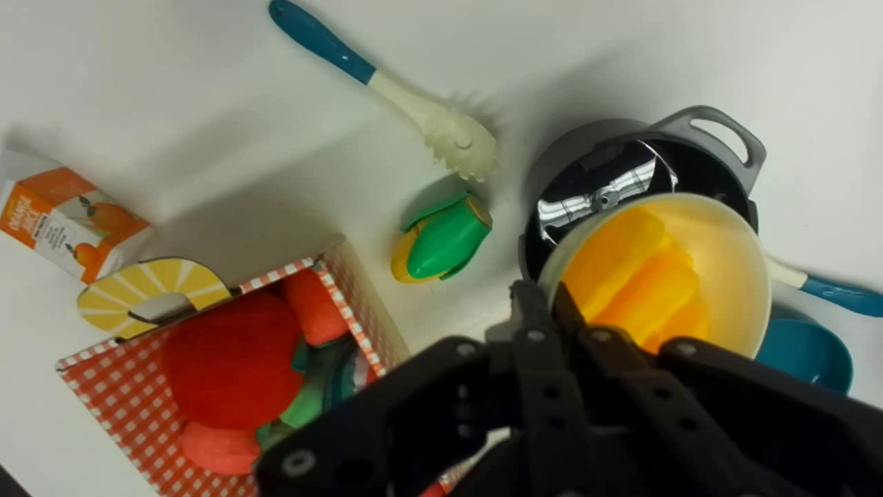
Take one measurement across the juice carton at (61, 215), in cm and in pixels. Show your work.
True size ≈ 5.7 cm
Edges: (38, 253), (85, 179)
Size in pixels = √((85 − 38)² + (253 − 179)²) = 88 px
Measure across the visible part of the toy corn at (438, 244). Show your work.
True size ≈ 8.0 cm
Edges: (391, 272), (489, 215)
Size in pixels = √((489 − 391)² + (272 − 215)²) = 113 px
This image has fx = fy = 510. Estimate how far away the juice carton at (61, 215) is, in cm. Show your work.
Depth = focal length × true size ÷ size in pixels = 510 × 5.7 ÷ 88 = 33.0 cm
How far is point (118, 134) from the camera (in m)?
0.341
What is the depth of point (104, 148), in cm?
34.5
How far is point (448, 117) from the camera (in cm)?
32.0
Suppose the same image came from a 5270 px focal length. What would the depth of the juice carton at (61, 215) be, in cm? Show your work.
Depth = focal length × true size ÷ size in pixels = 5270 × 5.7 ÷ 88 = 341.4 cm
